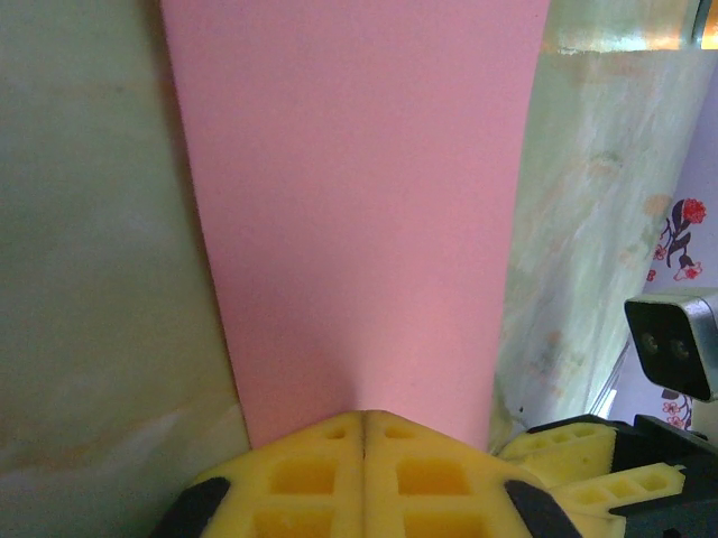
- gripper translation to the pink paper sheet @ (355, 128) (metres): 0.002 to the left / 0.058 up / 0.004 forward
